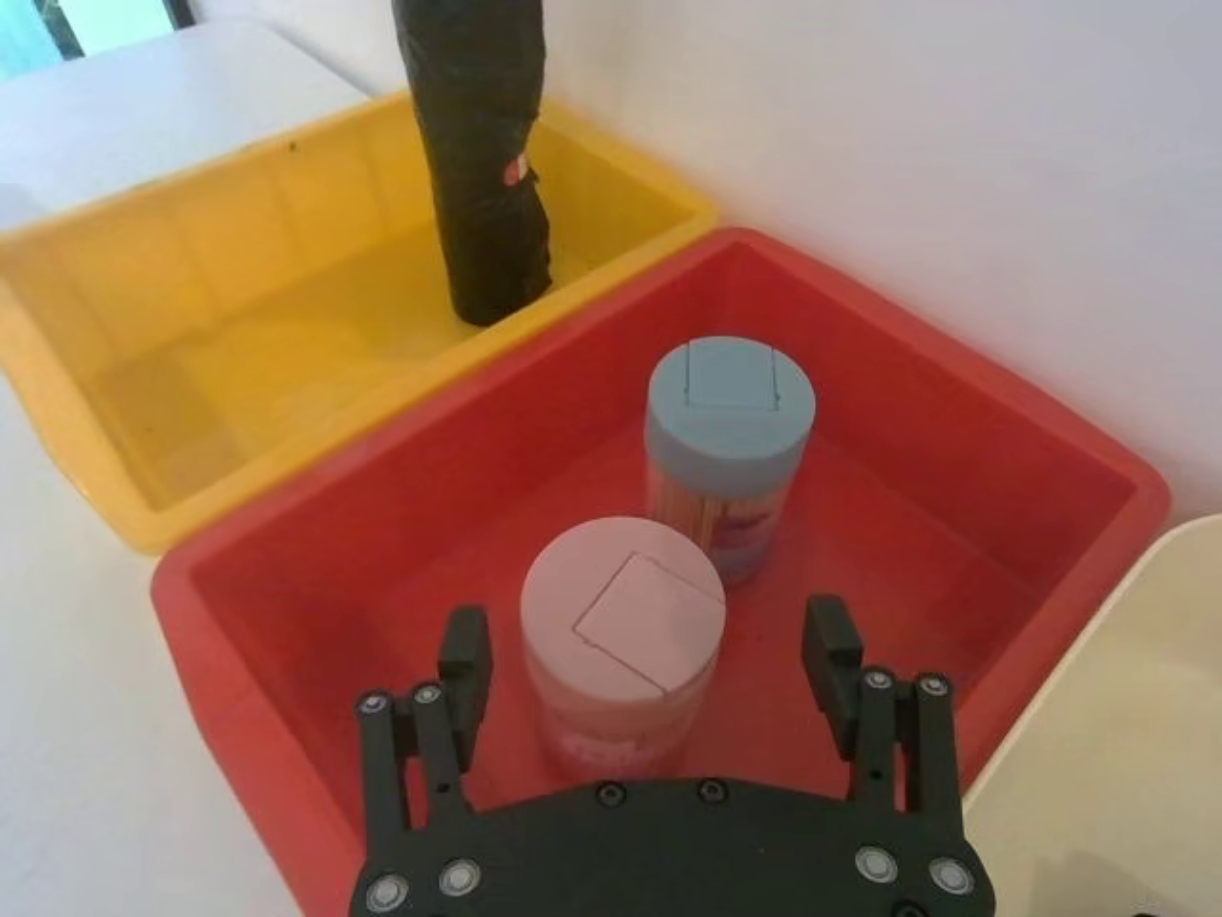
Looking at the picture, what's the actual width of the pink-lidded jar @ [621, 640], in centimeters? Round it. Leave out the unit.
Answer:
5
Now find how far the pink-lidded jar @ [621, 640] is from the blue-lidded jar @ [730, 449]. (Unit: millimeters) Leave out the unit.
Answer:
65
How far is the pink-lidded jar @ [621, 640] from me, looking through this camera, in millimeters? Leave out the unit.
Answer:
173
